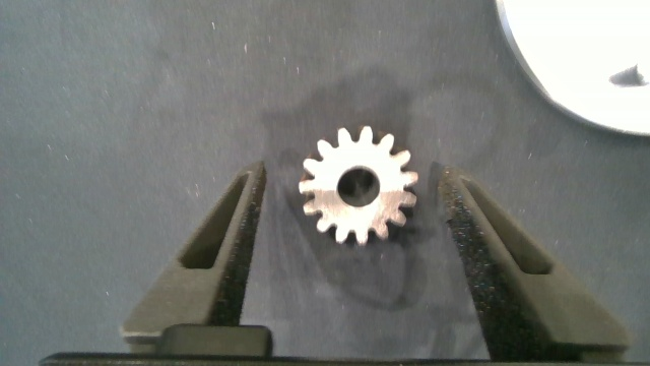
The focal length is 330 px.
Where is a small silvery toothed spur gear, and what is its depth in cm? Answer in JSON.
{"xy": [355, 191], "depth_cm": 13.1}
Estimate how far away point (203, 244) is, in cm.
8.5
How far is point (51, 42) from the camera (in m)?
0.13
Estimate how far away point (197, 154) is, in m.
0.14
